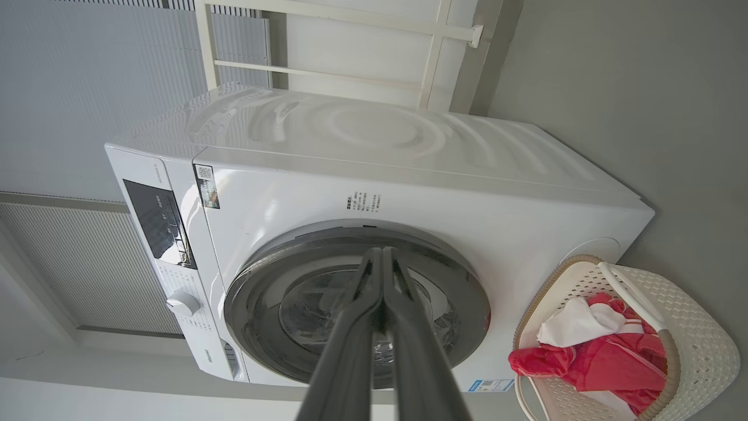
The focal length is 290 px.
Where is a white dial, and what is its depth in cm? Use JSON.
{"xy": [182, 303], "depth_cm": 53.4}
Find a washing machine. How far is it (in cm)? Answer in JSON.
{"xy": [409, 176], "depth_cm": 42.4}
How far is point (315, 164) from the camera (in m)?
0.42
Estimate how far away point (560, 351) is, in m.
0.53
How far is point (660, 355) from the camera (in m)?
0.40
